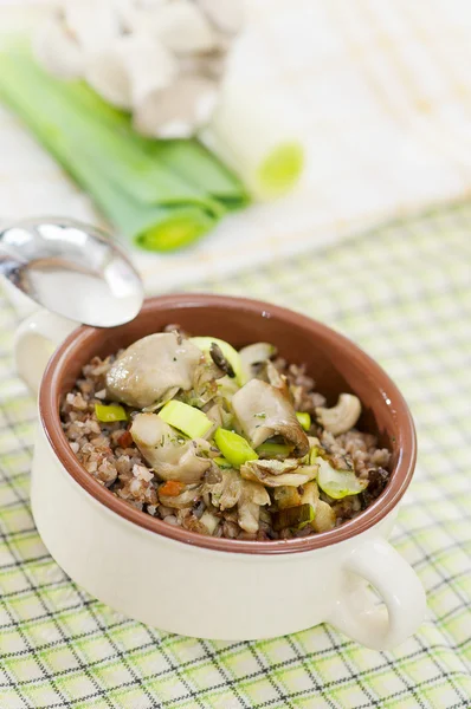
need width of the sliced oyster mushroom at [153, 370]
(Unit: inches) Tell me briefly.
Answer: roughly 0.8 inches
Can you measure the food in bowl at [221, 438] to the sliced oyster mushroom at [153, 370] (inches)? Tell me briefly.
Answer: 1.3 inches or so.
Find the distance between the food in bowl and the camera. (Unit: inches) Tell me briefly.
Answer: I'd say 18.4 inches.
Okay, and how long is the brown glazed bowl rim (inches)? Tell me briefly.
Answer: 4.6 inches.
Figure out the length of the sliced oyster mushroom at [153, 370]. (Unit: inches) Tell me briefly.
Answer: It comes to about 1.3 inches.
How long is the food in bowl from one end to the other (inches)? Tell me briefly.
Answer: Best guess, 4.2 inches.
